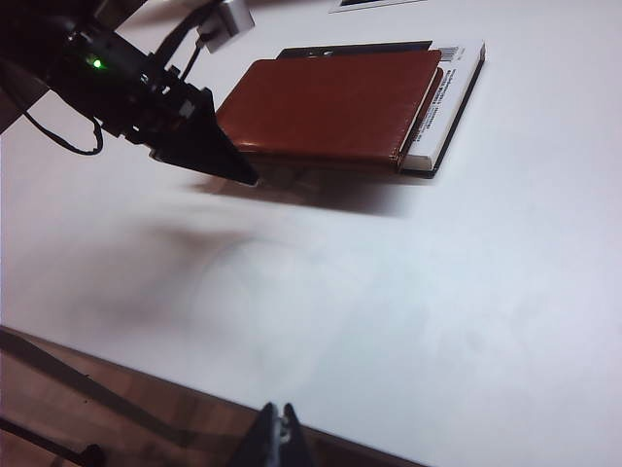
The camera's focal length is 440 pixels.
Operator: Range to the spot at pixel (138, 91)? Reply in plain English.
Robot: Relative to the camera, the spot at pixel (138, 91) sits at a depth of 29.2 cm.
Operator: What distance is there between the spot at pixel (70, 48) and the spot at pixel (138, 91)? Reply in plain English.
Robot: The spot at pixel (70, 48) and the spot at pixel (138, 91) are 4.6 cm apart.
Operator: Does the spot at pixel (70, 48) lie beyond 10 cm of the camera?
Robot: Yes
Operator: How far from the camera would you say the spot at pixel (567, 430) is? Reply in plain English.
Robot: Looking through the camera, the spot at pixel (567, 430) is about 23.3 cm away.
